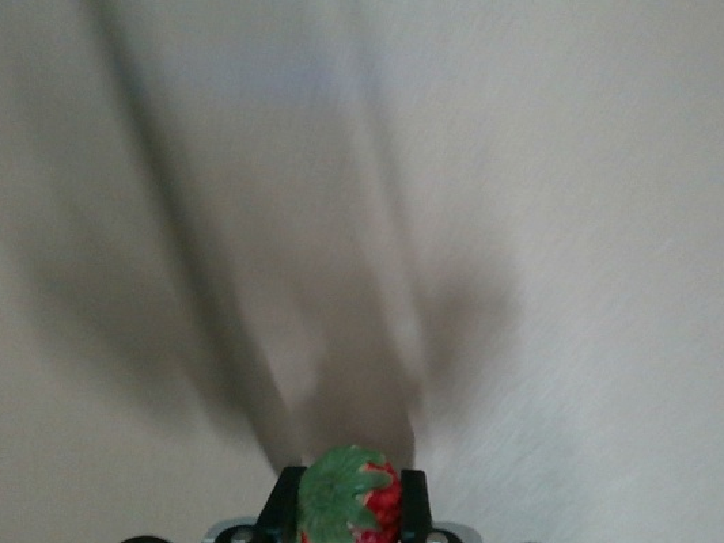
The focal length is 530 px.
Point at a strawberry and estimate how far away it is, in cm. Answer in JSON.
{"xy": [349, 494], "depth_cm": 14.0}
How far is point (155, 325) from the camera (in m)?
0.150
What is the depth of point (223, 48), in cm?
12.7
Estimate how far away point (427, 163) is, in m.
0.135
